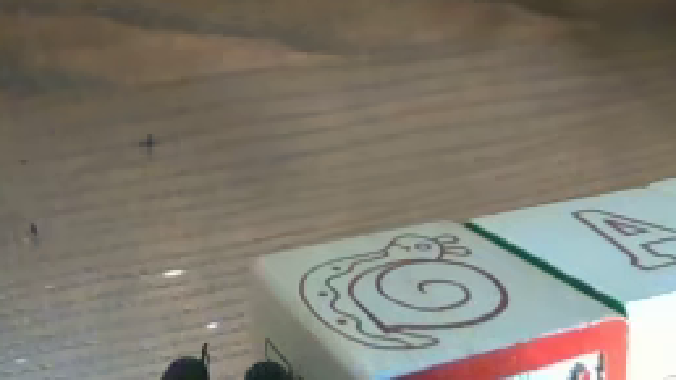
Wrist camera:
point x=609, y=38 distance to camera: 29.8 cm
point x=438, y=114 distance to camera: 26.6 cm
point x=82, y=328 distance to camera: 21.6 cm
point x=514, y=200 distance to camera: 27.6 cm
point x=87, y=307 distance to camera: 21.7 cm
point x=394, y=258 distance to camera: 10.1 cm
